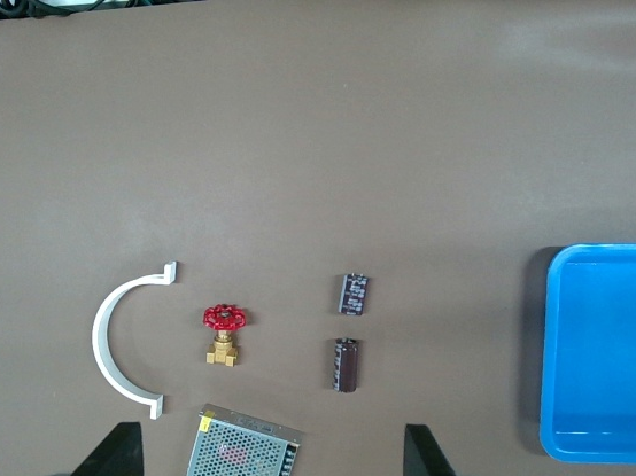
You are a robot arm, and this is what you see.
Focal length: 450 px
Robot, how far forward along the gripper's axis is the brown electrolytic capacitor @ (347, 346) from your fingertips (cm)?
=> Approximately 36.7cm
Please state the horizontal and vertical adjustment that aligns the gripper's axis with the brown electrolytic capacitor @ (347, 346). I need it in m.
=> 0.065m right, then 0.050m down
